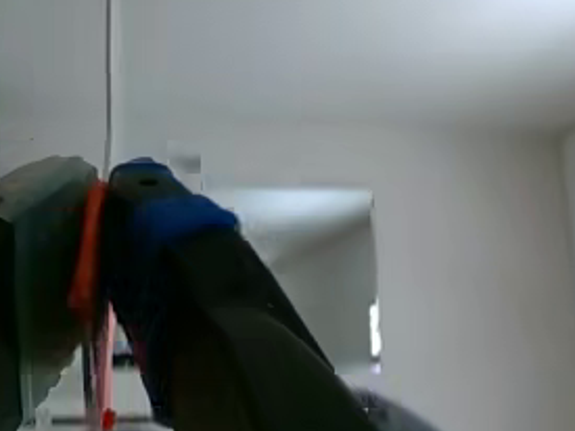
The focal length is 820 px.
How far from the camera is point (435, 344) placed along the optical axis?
285.2 centimetres

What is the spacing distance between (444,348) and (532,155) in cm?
75.9

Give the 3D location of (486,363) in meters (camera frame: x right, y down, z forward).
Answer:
(0.651, 0.488, 2.861)

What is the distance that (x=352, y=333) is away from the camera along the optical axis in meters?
2.990

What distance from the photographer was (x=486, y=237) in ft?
9.659

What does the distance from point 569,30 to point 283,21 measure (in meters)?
0.751

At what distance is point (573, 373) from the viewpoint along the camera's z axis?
2.894m

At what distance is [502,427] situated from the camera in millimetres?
2830

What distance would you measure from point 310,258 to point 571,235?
0.946m

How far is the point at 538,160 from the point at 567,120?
0.593 ft

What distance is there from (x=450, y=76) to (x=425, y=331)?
2.862 feet

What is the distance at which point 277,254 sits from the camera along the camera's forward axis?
3.259 m

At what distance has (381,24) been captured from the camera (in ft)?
7.187

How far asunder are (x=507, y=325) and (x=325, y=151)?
2.774ft

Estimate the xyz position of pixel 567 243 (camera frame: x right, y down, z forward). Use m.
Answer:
(0.956, 0.093, 2.977)

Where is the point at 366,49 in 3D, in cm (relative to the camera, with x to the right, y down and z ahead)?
(21.9, -47.1, 233.6)

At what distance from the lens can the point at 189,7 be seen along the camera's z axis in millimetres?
2077

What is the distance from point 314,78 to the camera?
253.2 cm
